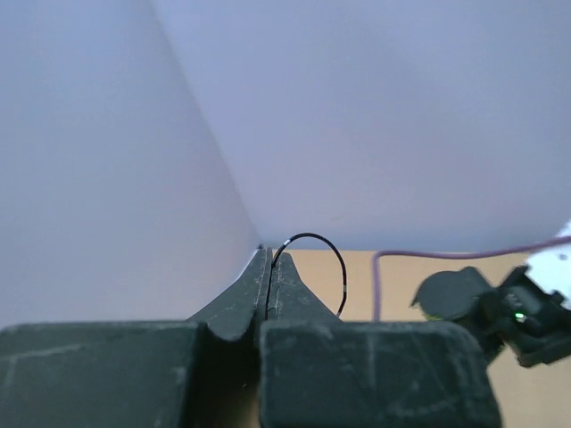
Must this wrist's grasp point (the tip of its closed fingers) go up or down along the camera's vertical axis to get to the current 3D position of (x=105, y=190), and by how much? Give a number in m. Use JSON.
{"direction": "up", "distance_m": 0.068}

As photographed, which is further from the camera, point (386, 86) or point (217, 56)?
point (217, 56)

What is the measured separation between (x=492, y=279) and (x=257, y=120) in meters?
0.607

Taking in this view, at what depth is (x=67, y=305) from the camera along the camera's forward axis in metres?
0.565

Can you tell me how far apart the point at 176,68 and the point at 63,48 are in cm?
24.7

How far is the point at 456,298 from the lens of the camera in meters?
0.334

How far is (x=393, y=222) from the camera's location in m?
0.834

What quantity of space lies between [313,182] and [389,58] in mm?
325

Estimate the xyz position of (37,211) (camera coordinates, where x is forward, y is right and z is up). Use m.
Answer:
(0.528, -0.382, 0.011)

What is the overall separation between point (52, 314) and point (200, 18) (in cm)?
61.4

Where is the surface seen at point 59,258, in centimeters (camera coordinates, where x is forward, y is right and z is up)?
(55.4, -36.7, -6.3)

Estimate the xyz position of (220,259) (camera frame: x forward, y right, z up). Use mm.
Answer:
(908, -175, -107)

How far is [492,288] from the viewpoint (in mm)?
333

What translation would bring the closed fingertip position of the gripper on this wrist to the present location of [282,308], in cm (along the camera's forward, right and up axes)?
(-6.5, 0.4, -0.6)

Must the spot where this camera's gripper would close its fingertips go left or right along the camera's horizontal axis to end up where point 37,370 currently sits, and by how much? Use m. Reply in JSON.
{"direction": "left", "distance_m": 0.017}

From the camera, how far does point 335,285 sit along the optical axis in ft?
2.667

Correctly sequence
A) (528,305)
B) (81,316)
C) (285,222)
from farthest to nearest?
(285,222) → (81,316) → (528,305)

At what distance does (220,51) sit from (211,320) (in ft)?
2.523

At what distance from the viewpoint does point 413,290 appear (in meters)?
0.734

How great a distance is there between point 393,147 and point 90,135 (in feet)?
1.885

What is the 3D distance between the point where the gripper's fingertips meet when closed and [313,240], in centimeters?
83.7

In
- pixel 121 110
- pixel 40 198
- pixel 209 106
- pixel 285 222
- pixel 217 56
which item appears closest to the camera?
pixel 40 198

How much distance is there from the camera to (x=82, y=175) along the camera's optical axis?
58.8 centimetres

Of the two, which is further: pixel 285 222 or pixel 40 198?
pixel 285 222

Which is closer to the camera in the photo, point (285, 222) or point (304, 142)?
point (304, 142)

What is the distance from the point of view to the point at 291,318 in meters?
0.077

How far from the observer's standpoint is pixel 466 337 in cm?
3.4
